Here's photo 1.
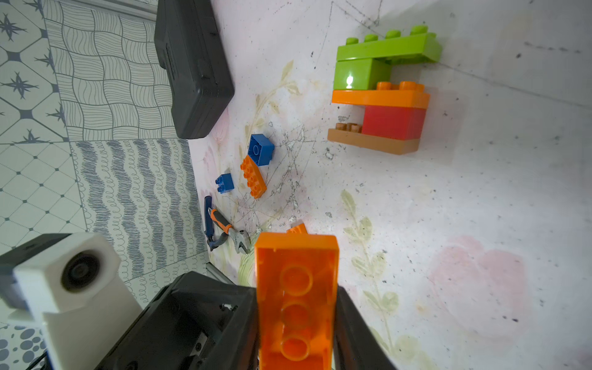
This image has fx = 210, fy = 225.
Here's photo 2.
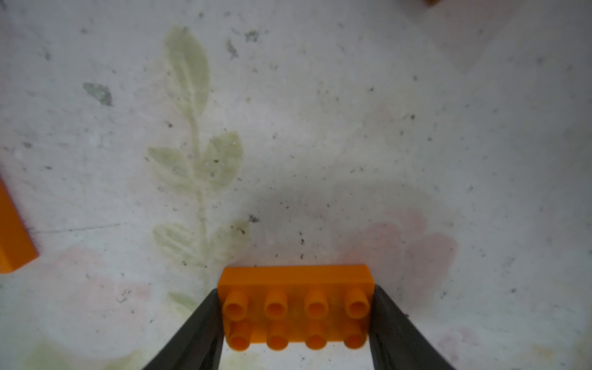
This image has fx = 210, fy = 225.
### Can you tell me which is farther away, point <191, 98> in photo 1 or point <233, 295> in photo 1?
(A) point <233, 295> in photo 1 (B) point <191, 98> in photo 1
B

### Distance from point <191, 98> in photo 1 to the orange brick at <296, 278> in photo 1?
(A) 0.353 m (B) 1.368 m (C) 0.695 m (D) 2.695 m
A

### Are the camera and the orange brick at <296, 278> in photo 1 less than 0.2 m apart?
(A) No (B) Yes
B

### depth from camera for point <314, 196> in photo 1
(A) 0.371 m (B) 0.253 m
B

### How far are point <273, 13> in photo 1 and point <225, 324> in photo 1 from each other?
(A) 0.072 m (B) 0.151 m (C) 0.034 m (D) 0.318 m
D

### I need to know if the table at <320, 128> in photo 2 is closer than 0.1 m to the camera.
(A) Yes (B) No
A

